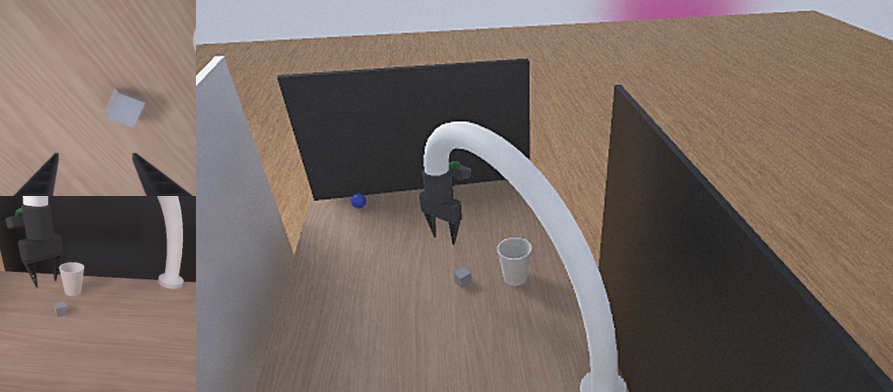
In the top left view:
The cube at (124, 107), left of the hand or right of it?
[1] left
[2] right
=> 2
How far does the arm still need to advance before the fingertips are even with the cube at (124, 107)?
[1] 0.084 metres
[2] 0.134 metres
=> 1
